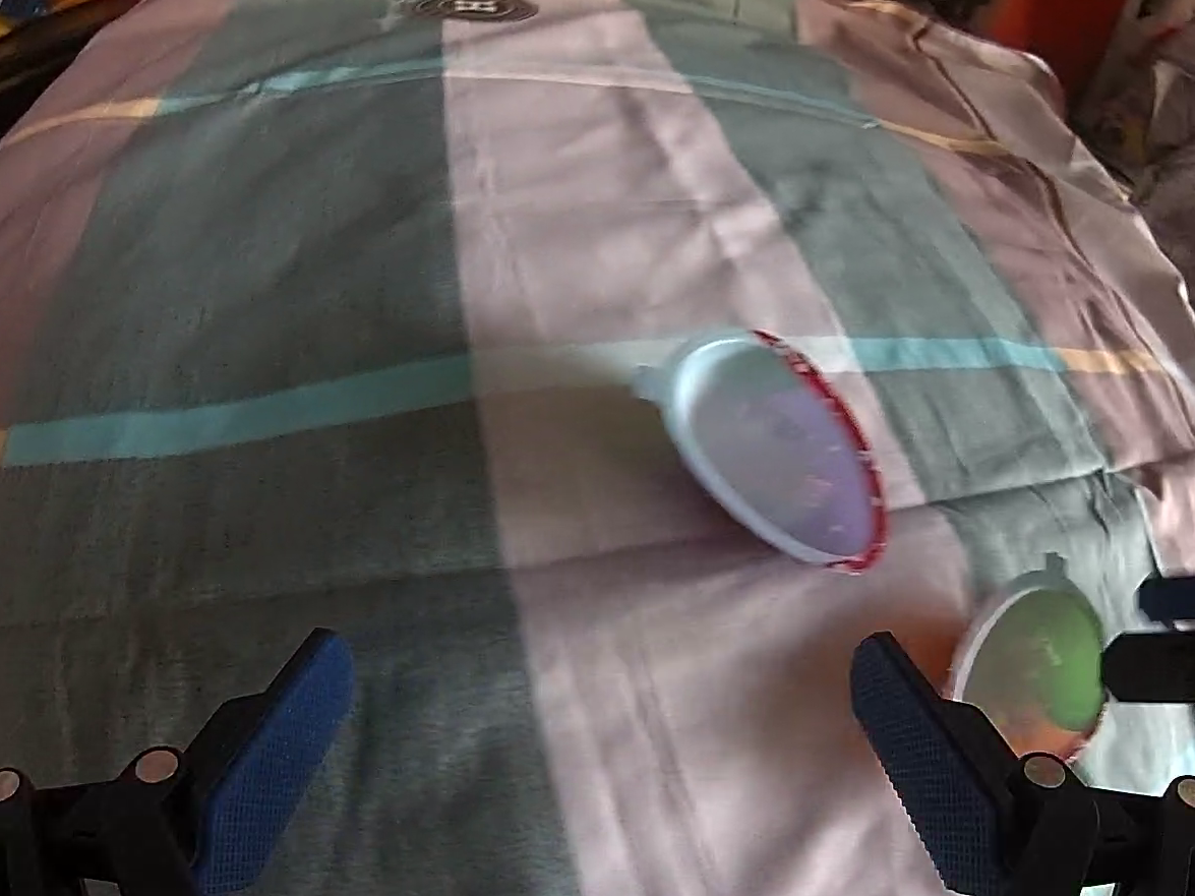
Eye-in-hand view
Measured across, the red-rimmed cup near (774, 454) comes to three inches.
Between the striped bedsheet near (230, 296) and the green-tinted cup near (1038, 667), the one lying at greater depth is the striped bedsheet.
